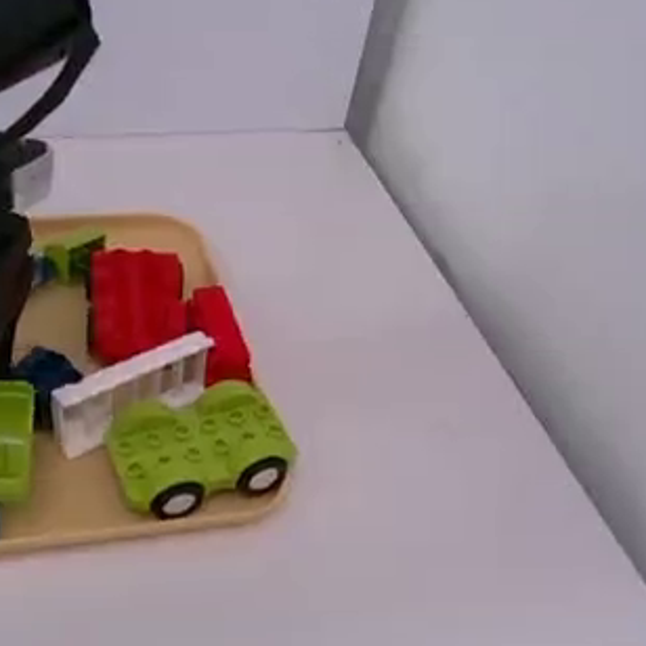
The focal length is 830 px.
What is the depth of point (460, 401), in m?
0.518
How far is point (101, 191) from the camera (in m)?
0.630
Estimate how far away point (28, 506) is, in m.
0.424
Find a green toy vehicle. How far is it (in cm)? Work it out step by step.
Location: (173, 456)
Edge pixels: (116, 471), (282, 426)
Apparent size = sqrt((282 - 116)^2 + (471 - 426)^2) = 172 px
True size: about 9.1 cm
Distance = focal length * true size / apparent size = 830 * 9.1 / 172 = 43.9 cm
